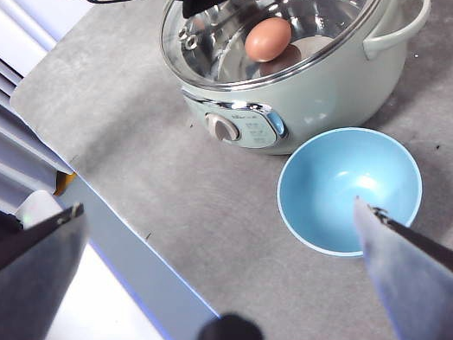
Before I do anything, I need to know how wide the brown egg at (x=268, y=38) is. about 2.3 in
